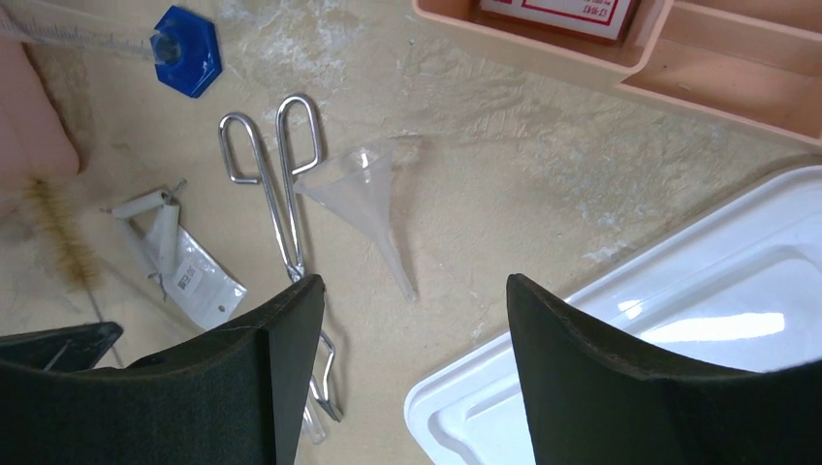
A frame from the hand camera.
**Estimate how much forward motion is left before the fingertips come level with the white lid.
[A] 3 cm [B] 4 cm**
A

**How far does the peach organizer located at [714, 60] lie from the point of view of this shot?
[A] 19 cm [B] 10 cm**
A

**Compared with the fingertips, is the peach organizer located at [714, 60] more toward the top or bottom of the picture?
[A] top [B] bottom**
A

